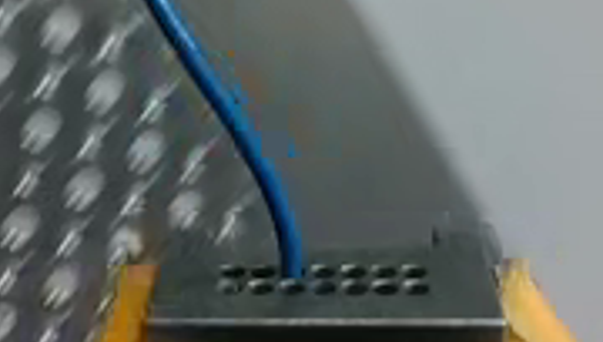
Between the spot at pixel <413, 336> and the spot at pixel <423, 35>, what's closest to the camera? The spot at pixel <413, 336>.
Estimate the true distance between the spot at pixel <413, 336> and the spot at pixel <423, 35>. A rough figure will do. 190 millimeters.
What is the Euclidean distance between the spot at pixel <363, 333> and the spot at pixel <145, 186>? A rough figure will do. 174 millimeters.
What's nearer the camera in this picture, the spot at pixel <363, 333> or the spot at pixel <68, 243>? The spot at pixel <363, 333>.
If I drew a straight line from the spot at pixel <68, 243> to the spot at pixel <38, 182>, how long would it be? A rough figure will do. 19 millimeters.
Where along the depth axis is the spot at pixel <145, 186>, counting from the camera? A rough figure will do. 277 millimeters.
